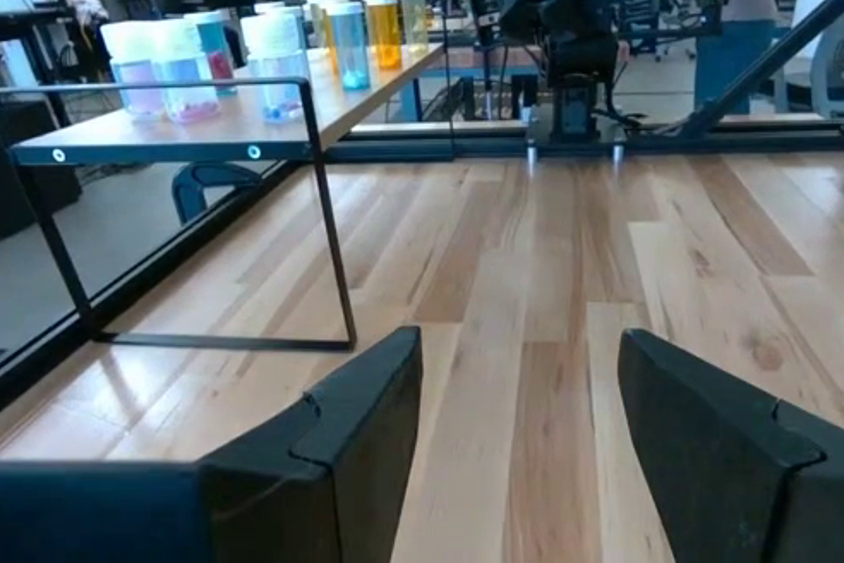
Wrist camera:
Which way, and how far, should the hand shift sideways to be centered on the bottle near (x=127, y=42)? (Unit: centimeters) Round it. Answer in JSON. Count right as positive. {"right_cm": -24}
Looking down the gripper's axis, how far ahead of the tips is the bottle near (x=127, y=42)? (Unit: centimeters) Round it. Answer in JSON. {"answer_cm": 28}
